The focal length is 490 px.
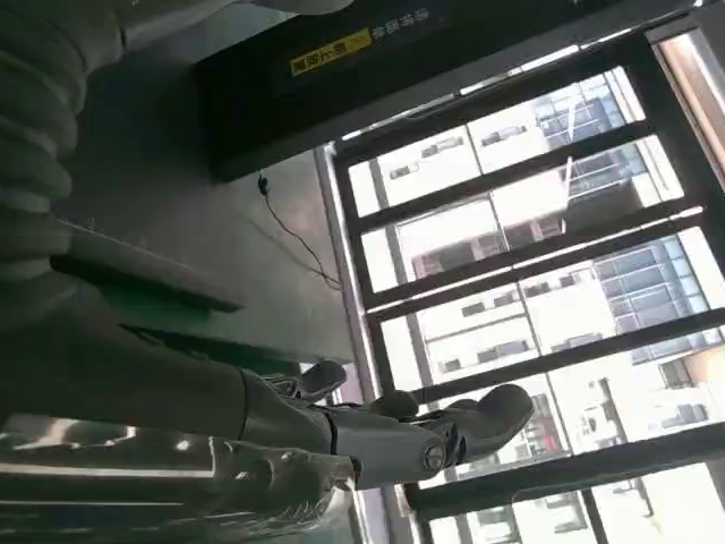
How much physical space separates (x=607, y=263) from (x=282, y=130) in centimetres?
247.6

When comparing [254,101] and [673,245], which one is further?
[673,245]

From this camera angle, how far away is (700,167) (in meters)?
2.40

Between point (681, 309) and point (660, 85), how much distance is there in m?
1.24

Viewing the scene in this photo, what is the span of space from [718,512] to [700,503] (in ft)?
0.25

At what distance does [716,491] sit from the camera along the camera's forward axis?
2.10 meters

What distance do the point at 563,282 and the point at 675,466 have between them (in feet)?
3.41

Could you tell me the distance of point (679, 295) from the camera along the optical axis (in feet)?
7.77

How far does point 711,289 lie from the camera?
2.31 meters

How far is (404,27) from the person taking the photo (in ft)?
1.61

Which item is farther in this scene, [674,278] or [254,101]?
[674,278]

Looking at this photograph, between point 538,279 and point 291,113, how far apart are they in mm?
2418

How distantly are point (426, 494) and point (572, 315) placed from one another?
1.26 meters

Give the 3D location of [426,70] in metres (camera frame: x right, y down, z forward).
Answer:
(0.063, -0.196, 0.474)

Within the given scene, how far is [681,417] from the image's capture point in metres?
2.25

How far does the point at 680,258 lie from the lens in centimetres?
239.3

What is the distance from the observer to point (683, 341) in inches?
91.17

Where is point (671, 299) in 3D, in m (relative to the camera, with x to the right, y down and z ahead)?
(1.585, 0.143, 2.378)

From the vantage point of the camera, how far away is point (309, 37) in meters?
0.53

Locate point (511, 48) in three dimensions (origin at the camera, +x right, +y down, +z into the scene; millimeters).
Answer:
(139, -209, 446)
